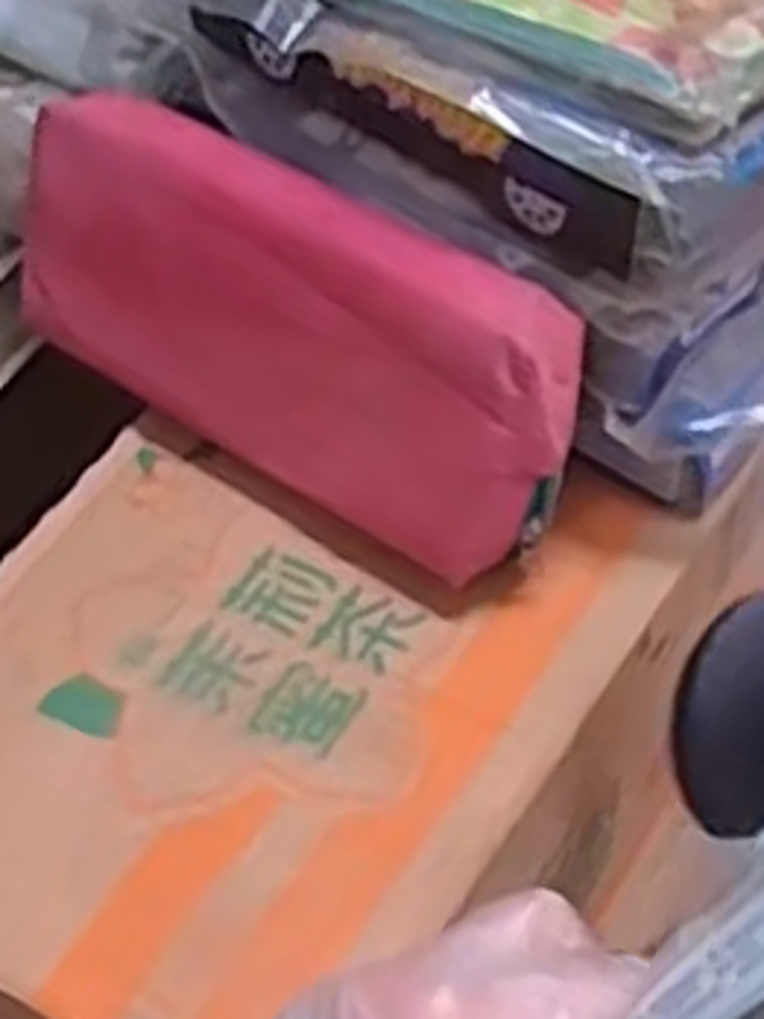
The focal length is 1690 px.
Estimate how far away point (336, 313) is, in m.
0.51
